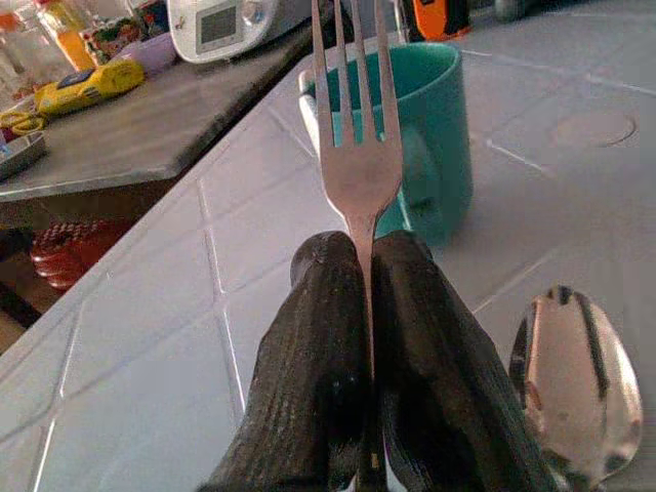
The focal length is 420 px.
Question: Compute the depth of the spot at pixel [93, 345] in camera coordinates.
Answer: About 265 millimeters from the camera.

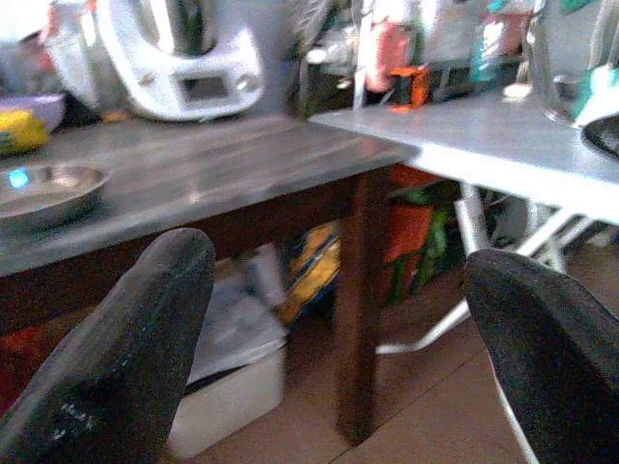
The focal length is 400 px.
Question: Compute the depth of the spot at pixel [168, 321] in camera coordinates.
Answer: About 73 millimeters from the camera.

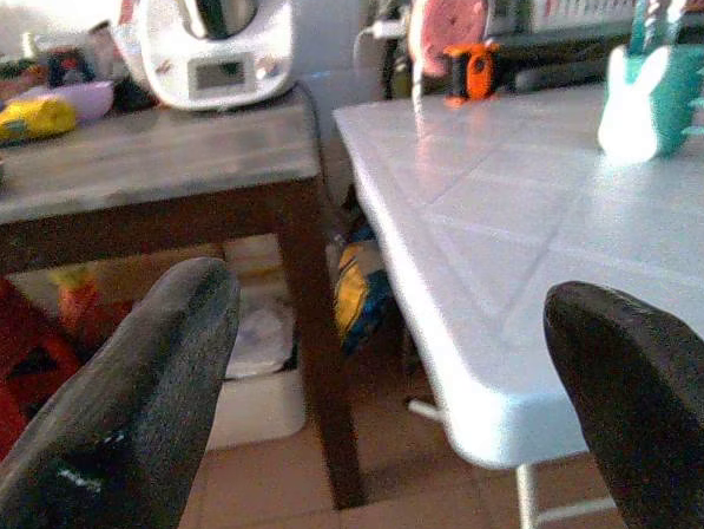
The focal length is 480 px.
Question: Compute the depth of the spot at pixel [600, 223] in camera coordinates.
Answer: About 339 millimeters from the camera.

